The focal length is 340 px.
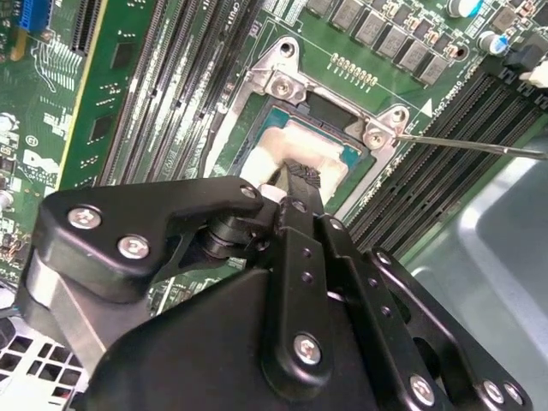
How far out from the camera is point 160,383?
5.1 centimetres

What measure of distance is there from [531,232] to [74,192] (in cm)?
17.1

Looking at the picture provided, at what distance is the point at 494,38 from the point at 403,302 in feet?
0.34

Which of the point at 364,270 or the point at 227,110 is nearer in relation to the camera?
the point at 364,270

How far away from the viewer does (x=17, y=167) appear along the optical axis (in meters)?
0.16

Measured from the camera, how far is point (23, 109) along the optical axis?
0.471 feet

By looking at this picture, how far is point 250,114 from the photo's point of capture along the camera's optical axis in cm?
14.5

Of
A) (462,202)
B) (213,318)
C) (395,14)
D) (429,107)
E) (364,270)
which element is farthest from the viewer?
(462,202)

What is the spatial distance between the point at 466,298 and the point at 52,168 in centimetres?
20.3

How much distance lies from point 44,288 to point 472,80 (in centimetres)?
16.3

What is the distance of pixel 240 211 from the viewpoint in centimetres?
10.5

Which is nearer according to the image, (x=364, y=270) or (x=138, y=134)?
(x=364, y=270)

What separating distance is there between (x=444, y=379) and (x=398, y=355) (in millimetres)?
30

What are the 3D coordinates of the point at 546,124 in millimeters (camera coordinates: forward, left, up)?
(151, -123, 36)

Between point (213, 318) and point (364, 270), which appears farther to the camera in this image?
point (364, 270)

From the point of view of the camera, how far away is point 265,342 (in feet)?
0.21

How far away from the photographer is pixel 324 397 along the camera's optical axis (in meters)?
0.06

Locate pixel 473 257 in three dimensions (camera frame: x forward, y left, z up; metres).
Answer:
(0.162, -0.097, -0.026)

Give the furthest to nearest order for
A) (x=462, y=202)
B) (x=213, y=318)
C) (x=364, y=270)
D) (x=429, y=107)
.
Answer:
(x=462, y=202), (x=429, y=107), (x=364, y=270), (x=213, y=318)

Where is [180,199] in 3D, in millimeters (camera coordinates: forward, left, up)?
(90, 24, 1)

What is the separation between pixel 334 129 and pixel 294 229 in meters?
0.07

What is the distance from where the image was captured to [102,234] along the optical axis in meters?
0.07

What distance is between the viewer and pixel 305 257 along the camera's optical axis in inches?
3.52
